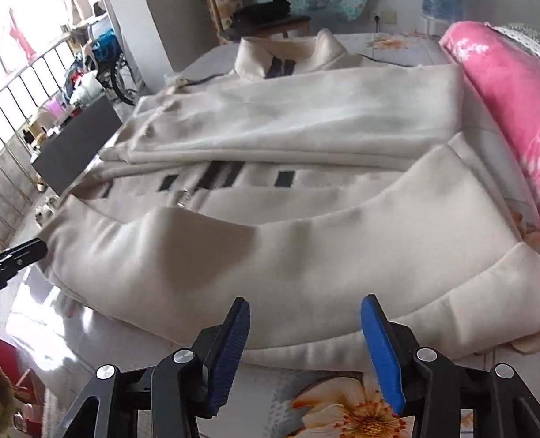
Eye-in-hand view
Question: How far does the surface at (297,347) lie from the point of view of this shot?
Answer: about 136 mm

Question: The surface at (253,342) closer than 300 mm to the lens?
Answer: yes

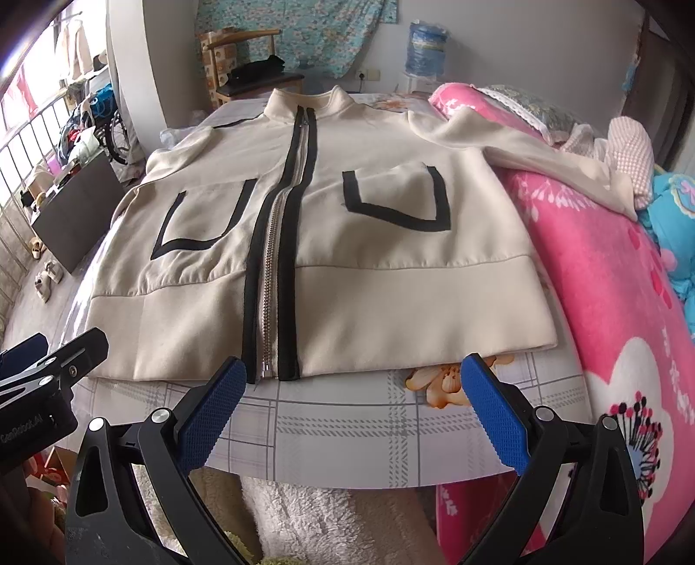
Question: How far does the surface at (178,347) lie from the point of view of this shot?
Answer: about 169 mm

Question: The surface at (487,478) closer than 300 mm to the lens?
Answer: yes

